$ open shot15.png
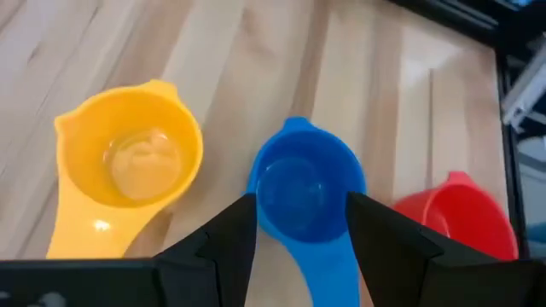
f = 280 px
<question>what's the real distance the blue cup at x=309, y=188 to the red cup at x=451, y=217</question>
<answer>12.5 cm</answer>
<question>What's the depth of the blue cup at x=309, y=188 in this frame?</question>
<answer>22.3 cm</answer>
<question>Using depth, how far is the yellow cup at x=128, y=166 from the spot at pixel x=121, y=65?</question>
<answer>8.3 cm</answer>
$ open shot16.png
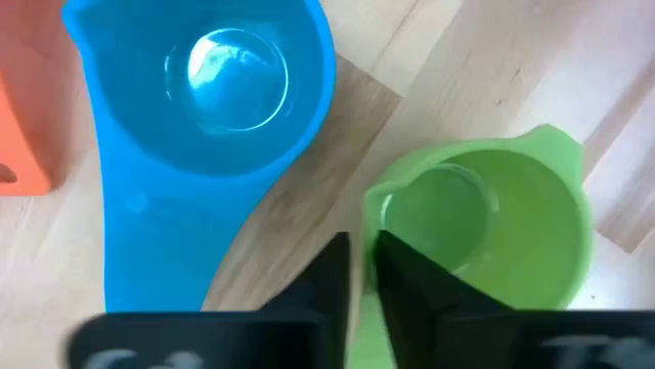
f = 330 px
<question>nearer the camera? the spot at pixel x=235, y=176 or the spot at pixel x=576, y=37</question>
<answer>the spot at pixel x=235, y=176</answer>
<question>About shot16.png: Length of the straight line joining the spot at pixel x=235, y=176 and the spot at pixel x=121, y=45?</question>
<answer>4.8 cm</answer>
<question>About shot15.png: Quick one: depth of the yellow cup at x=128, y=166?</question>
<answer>19.1 cm</answer>
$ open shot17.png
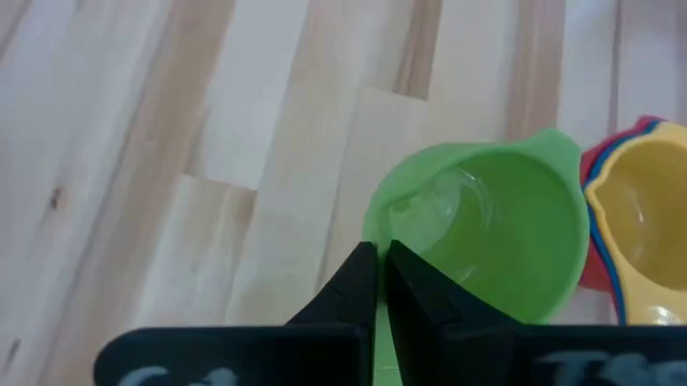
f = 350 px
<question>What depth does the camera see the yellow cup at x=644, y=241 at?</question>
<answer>19.2 cm</answer>
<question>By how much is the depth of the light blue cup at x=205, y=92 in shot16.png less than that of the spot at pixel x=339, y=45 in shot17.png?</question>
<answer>10.0 cm</answer>
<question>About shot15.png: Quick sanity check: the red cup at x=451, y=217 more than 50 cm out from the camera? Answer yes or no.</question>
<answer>no</answer>
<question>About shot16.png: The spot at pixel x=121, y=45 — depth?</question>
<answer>9.2 cm</answer>
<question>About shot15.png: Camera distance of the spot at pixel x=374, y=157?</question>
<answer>25.3 cm</answer>
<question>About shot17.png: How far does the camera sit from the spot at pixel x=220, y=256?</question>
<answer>18.6 cm</answer>
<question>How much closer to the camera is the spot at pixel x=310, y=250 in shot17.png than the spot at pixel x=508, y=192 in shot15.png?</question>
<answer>9.2 cm</answer>
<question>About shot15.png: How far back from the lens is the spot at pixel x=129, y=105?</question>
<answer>17.4 cm</answer>
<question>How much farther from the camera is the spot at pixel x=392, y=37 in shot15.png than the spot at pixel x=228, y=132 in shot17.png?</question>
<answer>10.6 cm</answer>
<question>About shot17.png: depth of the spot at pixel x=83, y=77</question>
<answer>19.6 cm</answer>
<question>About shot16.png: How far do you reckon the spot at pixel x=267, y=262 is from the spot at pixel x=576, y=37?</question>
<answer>15.0 cm</answer>
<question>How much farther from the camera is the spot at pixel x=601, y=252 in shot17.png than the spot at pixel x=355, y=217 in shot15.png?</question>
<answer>5.7 cm</answer>
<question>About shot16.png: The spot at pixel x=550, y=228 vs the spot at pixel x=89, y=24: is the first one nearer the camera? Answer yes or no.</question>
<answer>no</answer>
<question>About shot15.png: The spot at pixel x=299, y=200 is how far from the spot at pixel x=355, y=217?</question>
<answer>12.4 cm</answer>
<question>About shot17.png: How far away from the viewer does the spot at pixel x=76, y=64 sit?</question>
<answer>19.7 cm</answer>
